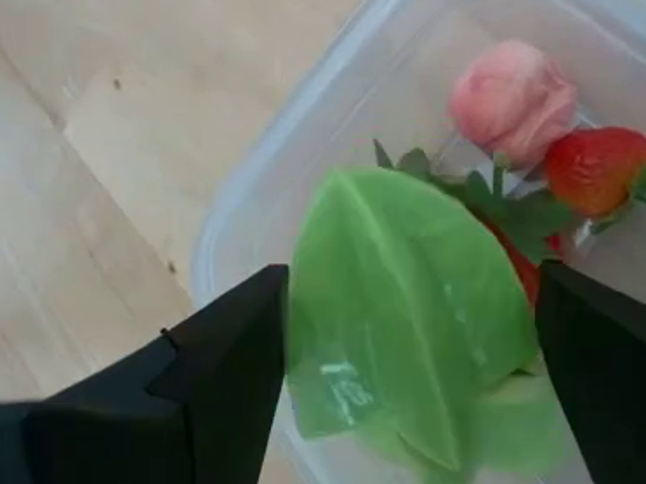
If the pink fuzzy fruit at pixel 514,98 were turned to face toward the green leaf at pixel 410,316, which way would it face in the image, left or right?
left

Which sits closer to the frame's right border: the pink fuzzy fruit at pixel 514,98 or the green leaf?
the pink fuzzy fruit

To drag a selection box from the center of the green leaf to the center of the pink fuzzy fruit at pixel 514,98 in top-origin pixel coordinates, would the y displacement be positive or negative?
negative

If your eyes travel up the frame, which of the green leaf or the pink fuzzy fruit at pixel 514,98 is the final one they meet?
the pink fuzzy fruit

